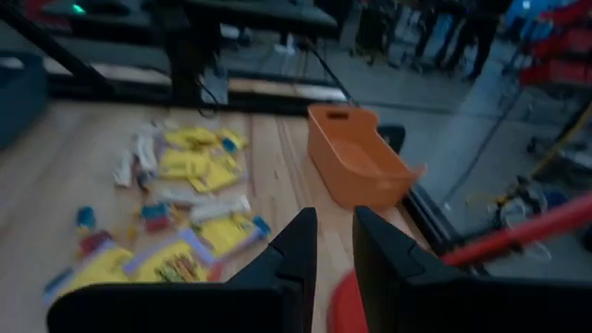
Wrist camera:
(1) Claim one: the orange bin at pixel x=368, y=178 is bigger than the yellow packet at pixel x=183, y=165. Claim two: the yellow packet at pixel x=183, y=165 is bigger than the orange bin at pixel x=368, y=178. Which claim is false, claim two or claim one?
Solution: Claim two
(2) If the yellow packet at pixel x=183, y=165 were set centered on the orange bin at pixel x=368, y=178, would some of the orange bin at pixel x=368, y=178 still show around it when seen from above?
Solution: Yes
(3) To centre the yellow packet at pixel x=183, y=165, which direction would be productive to pan, right or left?
Solution: Left
